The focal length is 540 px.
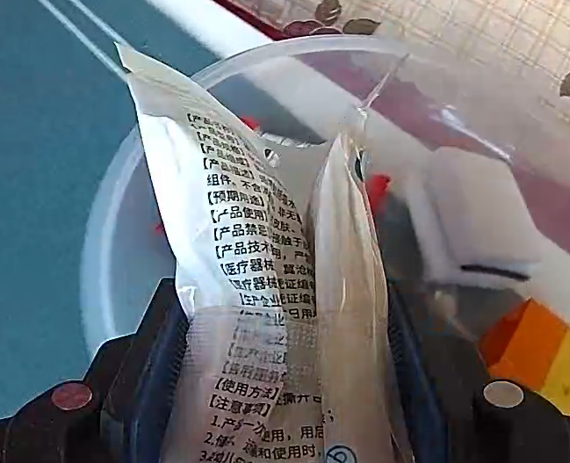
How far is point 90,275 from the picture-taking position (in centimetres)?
17.0

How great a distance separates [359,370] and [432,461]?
0.02 meters

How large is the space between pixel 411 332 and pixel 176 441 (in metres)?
0.05

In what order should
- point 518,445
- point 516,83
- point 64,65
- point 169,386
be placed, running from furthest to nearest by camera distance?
1. point 516,83
2. point 64,65
3. point 169,386
4. point 518,445

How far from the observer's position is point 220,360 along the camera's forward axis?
3.75 inches

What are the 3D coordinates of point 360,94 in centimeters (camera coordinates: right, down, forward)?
(3.7, -6.7, 25.8)

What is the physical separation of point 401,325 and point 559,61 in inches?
33.29

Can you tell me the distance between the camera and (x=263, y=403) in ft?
0.31

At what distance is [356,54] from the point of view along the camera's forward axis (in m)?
0.24

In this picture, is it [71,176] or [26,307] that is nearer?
[26,307]

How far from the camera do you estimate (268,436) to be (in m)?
0.09

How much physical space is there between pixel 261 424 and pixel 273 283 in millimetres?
26

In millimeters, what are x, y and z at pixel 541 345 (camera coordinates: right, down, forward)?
(92, 44, 178)

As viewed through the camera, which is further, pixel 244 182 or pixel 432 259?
pixel 432 259

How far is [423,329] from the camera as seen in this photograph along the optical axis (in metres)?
0.10

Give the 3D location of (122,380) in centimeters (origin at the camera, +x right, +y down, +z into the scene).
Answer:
(-2.6, 2.4, 8.2)

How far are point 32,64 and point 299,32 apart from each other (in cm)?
68.9

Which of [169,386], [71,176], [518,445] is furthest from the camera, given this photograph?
[71,176]

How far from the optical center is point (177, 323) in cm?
9.8

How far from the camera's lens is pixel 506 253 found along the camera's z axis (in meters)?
0.20

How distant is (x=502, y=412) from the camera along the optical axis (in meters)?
0.07

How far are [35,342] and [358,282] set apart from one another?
0.14 m
